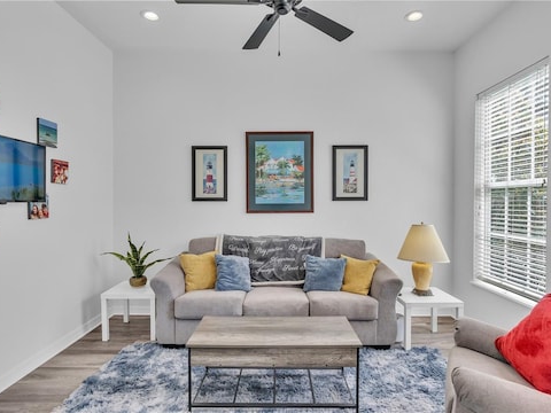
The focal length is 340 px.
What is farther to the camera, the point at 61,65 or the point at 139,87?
the point at 139,87

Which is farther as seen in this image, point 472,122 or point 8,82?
point 472,122

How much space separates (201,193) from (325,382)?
233cm

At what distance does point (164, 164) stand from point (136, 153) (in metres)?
0.35

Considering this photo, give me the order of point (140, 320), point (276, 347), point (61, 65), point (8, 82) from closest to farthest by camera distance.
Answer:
point (276, 347)
point (8, 82)
point (61, 65)
point (140, 320)

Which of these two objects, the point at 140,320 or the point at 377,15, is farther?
the point at 140,320

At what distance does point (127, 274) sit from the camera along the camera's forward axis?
3.90 m

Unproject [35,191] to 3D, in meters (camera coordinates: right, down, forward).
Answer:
(-1.83, -0.12, 2.61)

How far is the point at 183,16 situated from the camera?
121 inches

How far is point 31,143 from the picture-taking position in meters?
2.59

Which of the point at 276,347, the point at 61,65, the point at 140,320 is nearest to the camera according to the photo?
the point at 276,347

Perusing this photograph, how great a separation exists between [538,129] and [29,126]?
3931 mm

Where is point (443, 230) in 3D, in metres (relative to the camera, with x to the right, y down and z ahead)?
(1.90, 0.27, 3.86)

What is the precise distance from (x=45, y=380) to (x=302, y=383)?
1845 mm

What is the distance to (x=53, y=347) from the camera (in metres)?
2.86

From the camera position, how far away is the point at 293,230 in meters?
3.87

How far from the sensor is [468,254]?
357 centimetres

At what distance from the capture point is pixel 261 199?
12.6ft

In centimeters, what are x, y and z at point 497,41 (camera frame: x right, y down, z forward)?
(201, -149, 309)

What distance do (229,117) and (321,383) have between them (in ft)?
9.17

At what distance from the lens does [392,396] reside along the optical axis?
222 cm

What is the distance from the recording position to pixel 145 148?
12.7 feet

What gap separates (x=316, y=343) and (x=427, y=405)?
82 cm
